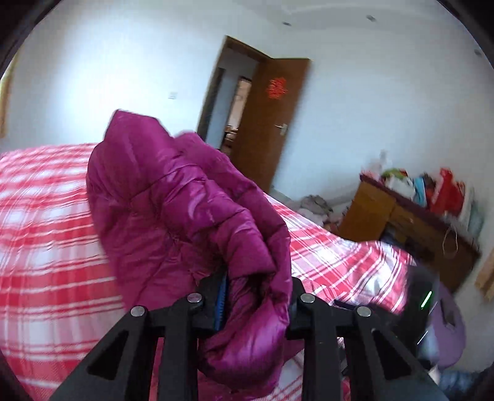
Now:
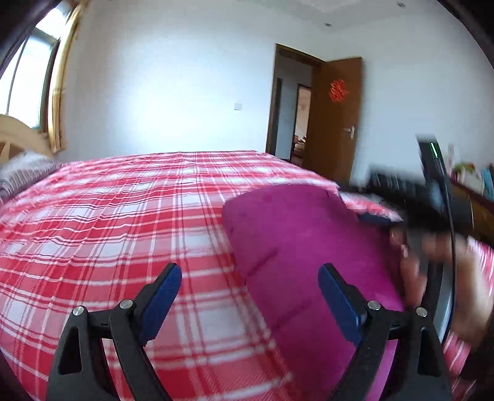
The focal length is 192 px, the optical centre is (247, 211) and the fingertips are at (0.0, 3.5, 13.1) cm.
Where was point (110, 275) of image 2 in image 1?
[44, 283]
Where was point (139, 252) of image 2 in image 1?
[64, 259]
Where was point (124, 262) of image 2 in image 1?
[54, 270]
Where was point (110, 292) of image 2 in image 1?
[46, 298]
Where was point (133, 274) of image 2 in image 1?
[61, 281]
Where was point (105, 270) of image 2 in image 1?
[40, 278]
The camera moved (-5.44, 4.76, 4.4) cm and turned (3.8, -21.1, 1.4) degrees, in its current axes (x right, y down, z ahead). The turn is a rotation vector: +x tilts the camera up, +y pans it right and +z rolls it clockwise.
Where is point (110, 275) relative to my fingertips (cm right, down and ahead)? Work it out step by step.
Same point in image 1: (44, 283)
Lens distortion: too large to triangulate
Depth by eye: about 22.1 cm
Right of the camera: about -20.5 cm
Down from the camera: about 9.6 cm
From the fingertips = (right, down, depth) - fingertips = (-20.5, 9.6, 22.1) - (0.0, 3.5, 13.1) = (-20.5, 6.1, 9.0) cm
Between the fingers? no
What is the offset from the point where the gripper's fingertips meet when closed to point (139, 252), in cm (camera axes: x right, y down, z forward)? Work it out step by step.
Same point in image 1: (64, 259)
Lens distortion: too large to triangulate
Depth by eye: about 27.9 cm
Right of the camera: about -18.0 cm
Down from the camera: about 6.8 cm
From the fingertips = (right, down, depth) - fingertips = (-18.0, 6.8, 27.9) - (0.0, 3.5, 13.1) = (-18.0, 3.3, 14.8) cm
Between the fingers? no
